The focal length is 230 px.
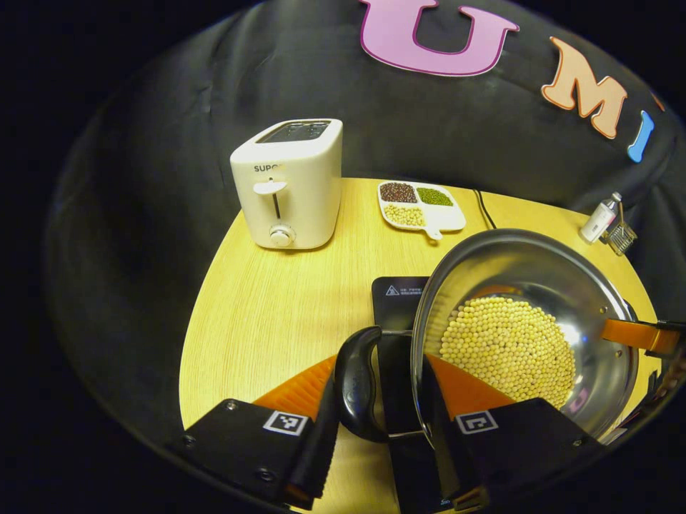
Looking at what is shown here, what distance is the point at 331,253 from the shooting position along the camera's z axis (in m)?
0.31

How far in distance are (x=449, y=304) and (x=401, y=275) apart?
0.11 m

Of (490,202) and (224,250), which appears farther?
(490,202)

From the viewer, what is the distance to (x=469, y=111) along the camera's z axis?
0.30 metres

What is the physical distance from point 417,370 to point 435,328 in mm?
71

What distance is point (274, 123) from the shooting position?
0.38 meters

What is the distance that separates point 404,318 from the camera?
19.7 cm

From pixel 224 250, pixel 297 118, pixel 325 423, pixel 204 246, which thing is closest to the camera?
pixel 325 423

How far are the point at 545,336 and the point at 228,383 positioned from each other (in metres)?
0.35

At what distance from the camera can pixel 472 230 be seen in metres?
0.35

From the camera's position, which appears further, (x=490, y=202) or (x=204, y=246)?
(x=204, y=246)

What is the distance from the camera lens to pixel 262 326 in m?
0.24

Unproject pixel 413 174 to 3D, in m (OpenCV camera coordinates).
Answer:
(0.152, -0.214, 0.468)

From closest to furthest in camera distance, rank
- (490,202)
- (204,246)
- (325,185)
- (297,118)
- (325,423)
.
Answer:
(325,423), (325,185), (297,118), (490,202), (204,246)

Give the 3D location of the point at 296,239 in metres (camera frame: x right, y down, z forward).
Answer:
(-0.062, -0.026, 0.296)

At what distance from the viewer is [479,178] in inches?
17.55

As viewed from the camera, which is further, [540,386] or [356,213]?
[356,213]

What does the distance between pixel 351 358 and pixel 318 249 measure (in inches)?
8.75

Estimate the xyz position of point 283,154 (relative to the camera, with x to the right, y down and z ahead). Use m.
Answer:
(-0.065, -0.118, 0.209)

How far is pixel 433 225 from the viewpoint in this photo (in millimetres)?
340

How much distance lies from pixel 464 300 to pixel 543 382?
0.14 metres

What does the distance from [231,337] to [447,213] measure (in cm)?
39.4

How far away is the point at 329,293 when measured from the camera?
0.881 feet
